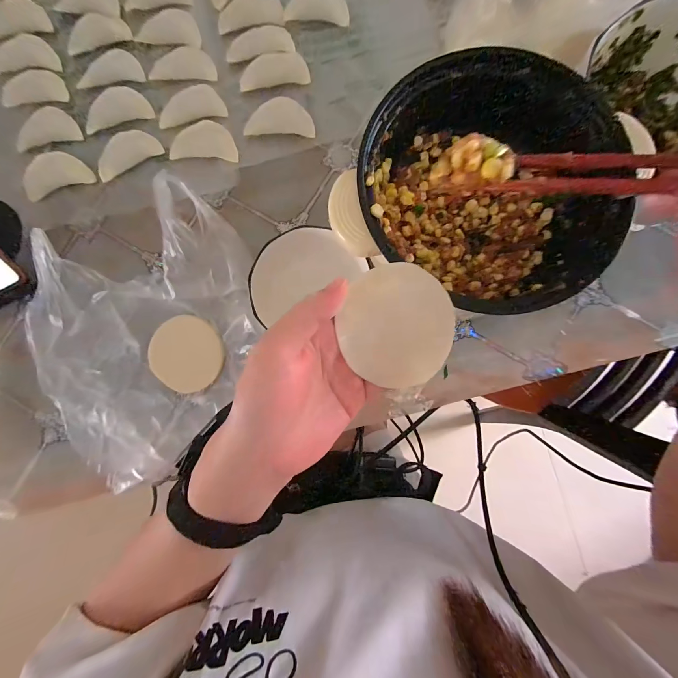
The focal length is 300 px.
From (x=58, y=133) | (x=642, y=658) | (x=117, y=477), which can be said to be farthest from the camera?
(x=58, y=133)

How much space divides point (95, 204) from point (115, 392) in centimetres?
21.5

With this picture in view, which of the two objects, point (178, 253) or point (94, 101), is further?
point (94, 101)

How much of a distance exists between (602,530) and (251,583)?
1.809ft

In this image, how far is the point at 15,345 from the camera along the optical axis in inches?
13.31

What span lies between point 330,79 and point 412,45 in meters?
0.098

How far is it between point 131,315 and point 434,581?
0.368 metres

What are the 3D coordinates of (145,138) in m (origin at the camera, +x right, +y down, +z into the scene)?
(-0.220, -0.228, 0.343)

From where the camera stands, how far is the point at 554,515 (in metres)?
0.531

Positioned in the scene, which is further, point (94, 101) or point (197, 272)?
point (94, 101)

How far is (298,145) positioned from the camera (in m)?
0.347

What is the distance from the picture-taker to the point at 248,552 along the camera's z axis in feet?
0.814

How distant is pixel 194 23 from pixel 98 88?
136 millimetres

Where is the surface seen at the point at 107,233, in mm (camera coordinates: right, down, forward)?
(-257, -116, 334)

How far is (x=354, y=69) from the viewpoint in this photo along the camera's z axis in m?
0.338

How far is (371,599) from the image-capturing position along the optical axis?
0.656ft

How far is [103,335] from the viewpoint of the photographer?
0.325 m

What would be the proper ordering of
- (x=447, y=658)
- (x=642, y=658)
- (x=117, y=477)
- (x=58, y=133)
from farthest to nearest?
1. (x=58, y=133)
2. (x=117, y=477)
3. (x=642, y=658)
4. (x=447, y=658)

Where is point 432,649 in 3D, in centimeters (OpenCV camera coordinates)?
(5.4, 17.9, 17.4)

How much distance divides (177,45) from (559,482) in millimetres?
837

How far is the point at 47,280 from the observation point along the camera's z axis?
29.6cm

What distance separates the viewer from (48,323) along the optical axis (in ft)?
0.993

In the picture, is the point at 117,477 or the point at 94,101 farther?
the point at 94,101
